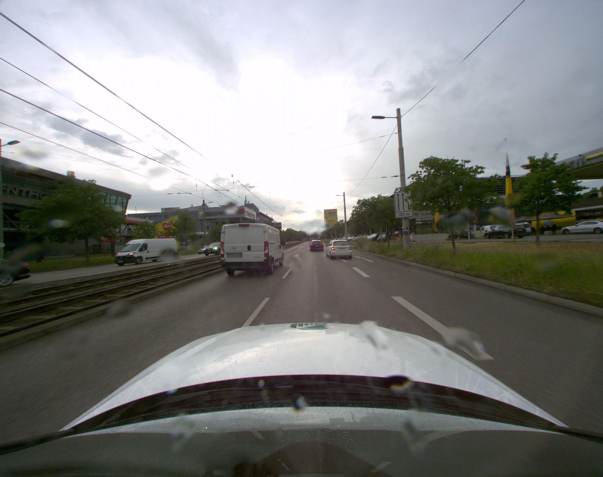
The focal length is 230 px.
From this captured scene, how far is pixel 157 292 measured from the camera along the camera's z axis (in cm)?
645

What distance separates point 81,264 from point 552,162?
42.9 metres

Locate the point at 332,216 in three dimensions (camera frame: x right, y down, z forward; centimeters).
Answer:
(673, -517, 5662)

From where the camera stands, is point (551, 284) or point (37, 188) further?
point (37, 188)

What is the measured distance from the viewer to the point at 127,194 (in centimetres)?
5698

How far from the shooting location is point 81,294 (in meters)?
7.37

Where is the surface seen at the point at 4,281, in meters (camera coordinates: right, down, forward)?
(-13.55, 1.99, 10.16)

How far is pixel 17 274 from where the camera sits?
10545mm

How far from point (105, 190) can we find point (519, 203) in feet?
228

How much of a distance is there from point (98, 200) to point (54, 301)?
95.4ft

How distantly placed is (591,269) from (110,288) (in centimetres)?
1400

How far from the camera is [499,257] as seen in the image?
773 cm

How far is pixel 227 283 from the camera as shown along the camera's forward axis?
8230 millimetres

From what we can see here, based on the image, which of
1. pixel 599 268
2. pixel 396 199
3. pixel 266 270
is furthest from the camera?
pixel 396 199

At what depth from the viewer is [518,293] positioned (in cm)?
590

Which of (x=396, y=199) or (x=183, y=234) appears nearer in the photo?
(x=396, y=199)

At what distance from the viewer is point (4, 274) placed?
10098 millimetres

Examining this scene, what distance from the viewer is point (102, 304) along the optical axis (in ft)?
19.0

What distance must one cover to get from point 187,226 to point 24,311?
41.7 metres

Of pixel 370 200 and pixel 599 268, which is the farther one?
pixel 370 200

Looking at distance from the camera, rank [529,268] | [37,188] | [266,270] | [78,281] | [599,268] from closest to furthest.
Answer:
[599,268], [529,268], [266,270], [78,281], [37,188]

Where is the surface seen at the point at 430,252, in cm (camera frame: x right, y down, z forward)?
(713, 84, 1291)

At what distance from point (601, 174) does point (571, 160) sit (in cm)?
638
